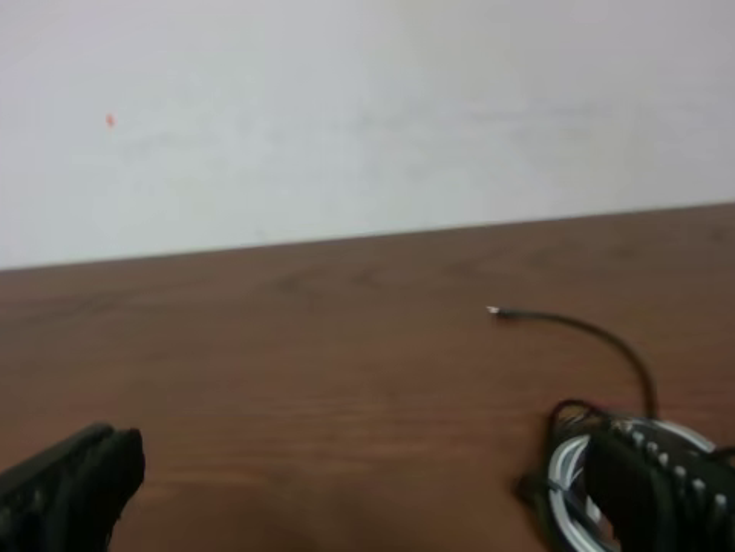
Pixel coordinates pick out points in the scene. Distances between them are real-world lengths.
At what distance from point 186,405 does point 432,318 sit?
23.5cm

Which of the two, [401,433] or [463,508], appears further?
[401,433]

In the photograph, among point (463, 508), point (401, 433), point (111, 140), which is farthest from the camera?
point (111, 140)

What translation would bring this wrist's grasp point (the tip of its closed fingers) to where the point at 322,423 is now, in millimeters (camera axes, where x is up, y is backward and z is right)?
(-78, -281, -33)

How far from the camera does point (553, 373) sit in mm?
414

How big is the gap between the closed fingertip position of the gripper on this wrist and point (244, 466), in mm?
281

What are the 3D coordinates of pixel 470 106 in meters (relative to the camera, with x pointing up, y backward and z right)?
(0.196, -0.576, 0.120)

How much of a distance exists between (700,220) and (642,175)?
98 millimetres

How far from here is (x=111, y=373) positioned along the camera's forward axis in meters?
0.432

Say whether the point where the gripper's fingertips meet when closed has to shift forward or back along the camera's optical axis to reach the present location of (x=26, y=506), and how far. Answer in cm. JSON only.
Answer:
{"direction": "back", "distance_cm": 3.2}

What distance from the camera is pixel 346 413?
38.5 cm

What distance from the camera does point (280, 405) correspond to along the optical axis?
1.291ft

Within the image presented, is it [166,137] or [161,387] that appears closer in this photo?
[161,387]

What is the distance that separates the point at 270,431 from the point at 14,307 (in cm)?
35.2

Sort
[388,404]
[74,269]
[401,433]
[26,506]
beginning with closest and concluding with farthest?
[26,506], [401,433], [388,404], [74,269]

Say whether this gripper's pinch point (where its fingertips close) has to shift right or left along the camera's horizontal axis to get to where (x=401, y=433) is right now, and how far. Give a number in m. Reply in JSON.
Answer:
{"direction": "right", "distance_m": 0.026}

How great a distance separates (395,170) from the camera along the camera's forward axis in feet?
1.974

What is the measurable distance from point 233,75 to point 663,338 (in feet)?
1.629

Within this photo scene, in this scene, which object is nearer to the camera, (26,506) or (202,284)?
(26,506)

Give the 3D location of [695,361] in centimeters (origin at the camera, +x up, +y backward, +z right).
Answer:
(-7.3, -42.2, 28.0)

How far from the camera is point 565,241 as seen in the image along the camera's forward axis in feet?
2.002

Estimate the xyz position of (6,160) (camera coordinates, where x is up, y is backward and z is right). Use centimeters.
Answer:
(12.6, -53.7, -39.4)

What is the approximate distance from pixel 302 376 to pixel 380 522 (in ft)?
0.481

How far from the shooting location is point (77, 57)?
0.497 m

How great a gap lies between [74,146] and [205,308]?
23.6 centimetres

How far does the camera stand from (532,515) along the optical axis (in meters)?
0.307

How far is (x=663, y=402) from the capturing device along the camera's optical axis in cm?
38.2
